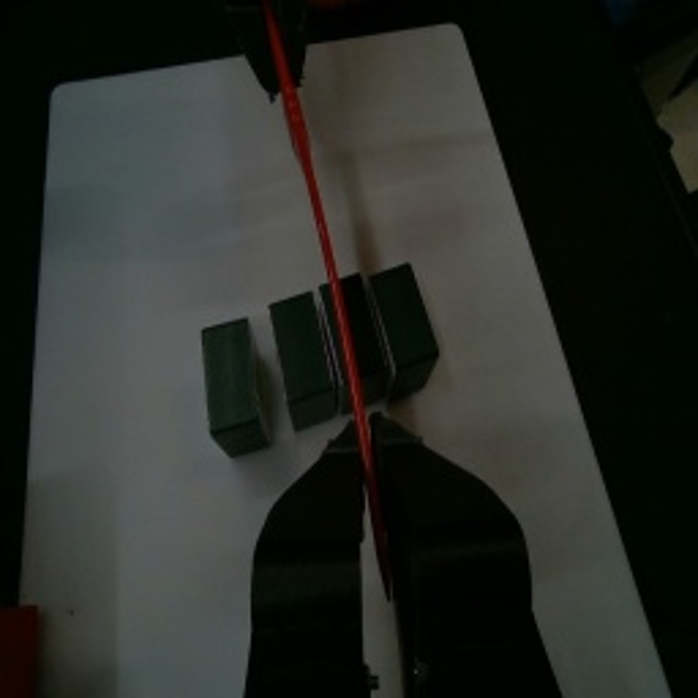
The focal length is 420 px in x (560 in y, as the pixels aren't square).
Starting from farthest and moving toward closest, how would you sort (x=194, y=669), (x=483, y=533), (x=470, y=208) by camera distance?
(x=470, y=208) > (x=194, y=669) > (x=483, y=533)

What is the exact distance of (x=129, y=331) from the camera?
0.191m

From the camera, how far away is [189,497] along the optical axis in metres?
0.169

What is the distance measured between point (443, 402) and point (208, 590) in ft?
0.356

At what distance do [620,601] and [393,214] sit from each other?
15.4 cm

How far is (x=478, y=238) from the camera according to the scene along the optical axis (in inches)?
8.03

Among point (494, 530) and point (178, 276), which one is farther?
point (178, 276)

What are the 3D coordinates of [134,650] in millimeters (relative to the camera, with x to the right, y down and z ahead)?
(-79, 83, 153)

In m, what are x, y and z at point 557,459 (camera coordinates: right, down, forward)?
(0.085, 0.034, 0.171)

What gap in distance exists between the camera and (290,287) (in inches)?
7.76

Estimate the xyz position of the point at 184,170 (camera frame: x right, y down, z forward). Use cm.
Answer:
(-8.7, -7.1, 21.8)

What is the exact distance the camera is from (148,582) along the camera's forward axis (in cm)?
16.0

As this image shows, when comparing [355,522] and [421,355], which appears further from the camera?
[421,355]

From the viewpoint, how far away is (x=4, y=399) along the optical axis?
7.12 inches

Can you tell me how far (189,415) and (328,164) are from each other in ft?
0.379

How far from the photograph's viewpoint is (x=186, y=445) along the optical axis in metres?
0.175

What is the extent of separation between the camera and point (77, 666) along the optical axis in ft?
0.496

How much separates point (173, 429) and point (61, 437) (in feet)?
0.156

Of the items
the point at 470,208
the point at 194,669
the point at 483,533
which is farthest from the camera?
the point at 470,208

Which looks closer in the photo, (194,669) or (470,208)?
(194,669)

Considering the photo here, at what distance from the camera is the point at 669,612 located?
155 mm

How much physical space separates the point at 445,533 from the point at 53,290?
0.205 meters

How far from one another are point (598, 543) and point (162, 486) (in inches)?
6.84
